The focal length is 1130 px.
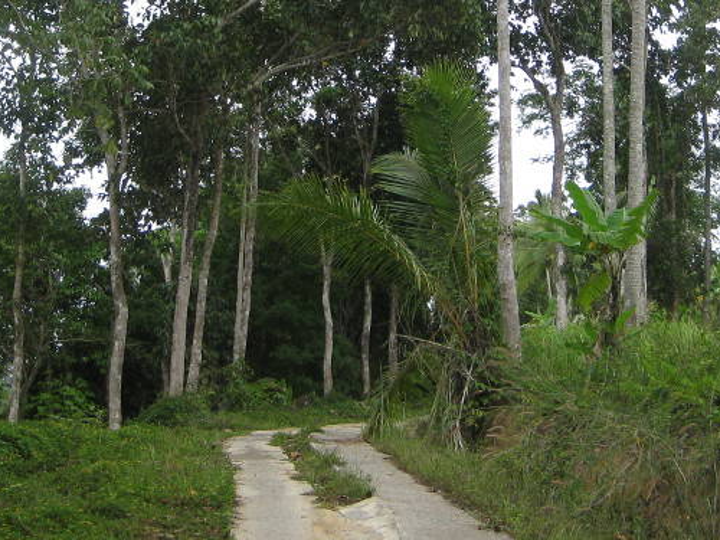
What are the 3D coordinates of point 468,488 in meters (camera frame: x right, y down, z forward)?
(0.88, 1.76, 9.07)

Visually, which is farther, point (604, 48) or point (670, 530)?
point (604, 48)

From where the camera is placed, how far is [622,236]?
11.3 meters

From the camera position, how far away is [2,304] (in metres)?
26.9

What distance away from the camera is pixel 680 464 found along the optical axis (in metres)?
7.33

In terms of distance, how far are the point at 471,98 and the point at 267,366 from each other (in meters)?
24.4

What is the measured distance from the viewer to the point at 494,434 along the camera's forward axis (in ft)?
37.9

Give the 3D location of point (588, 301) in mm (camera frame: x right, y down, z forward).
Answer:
(2345, 325, 11532)

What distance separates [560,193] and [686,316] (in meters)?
7.30

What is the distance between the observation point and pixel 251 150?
2445 centimetres

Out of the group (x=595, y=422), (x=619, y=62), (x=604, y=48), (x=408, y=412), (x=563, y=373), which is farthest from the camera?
(x=619, y=62)

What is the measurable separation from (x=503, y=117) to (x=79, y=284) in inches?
736

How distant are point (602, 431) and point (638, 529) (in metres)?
1.27

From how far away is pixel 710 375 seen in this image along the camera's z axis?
8876 mm

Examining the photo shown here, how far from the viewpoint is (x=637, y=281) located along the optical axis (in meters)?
16.7

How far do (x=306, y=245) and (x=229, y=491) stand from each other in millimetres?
4807

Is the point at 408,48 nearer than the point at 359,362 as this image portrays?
Yes

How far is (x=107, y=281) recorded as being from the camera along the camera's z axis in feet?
101

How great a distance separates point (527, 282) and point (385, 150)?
1017 centimetres

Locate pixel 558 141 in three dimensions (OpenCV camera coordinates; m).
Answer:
(4.29, -2.77, 24.34)

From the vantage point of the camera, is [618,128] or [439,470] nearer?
[439,470]

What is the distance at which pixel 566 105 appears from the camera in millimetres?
30756

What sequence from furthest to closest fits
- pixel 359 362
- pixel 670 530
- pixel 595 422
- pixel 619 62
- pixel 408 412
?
pixel 359 362 > pixel 619 62 > pixel 408 412 > pixel 595 422 > pixel 670 530
